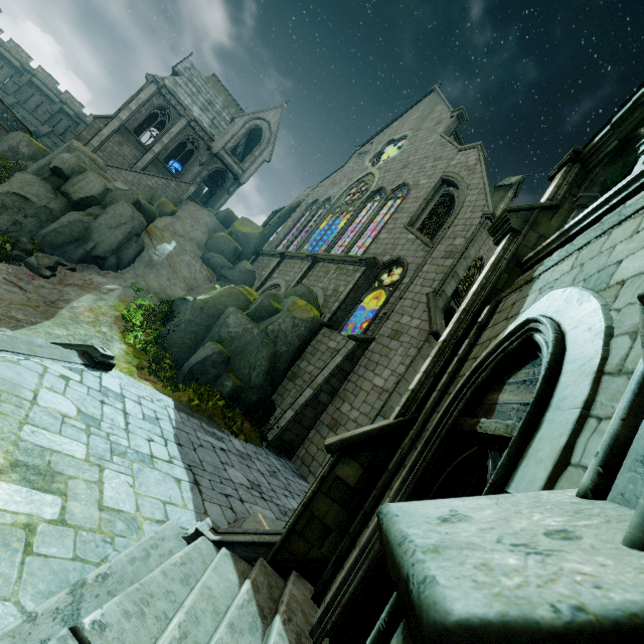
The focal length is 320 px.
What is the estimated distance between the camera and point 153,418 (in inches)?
317

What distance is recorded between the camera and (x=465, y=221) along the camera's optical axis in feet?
51.4

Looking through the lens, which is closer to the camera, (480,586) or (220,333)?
(480,586)

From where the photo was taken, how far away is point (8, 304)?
37.3ft

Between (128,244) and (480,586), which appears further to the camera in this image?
(128,244)

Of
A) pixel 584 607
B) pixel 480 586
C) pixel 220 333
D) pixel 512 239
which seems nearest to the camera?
pixel 584 607

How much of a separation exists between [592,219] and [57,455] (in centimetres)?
781

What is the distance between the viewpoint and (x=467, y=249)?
14539 millimetres

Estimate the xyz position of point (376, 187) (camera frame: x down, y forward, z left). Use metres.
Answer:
(-10.16, 24.34, -4.15)

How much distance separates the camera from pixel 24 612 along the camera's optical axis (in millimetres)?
2654

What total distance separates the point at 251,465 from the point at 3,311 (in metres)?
9.72

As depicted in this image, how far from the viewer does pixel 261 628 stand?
3.41 metres

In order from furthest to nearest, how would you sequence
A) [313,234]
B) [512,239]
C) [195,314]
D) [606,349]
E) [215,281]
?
[313,234] → [215,281] → [195,314] → [512,239] → [606,349]

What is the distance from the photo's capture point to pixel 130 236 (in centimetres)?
1766

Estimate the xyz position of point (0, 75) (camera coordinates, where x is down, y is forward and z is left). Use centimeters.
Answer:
(-2798, 3662, 3657)

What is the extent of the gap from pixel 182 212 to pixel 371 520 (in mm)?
29240

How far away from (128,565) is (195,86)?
132ft

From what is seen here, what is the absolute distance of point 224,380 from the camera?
43.1ft

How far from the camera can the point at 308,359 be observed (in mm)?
15891

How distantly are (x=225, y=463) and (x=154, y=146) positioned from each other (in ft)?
106

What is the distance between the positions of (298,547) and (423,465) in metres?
2.35

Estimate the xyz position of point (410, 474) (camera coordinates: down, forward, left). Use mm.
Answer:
(1778, 3756, -1027)
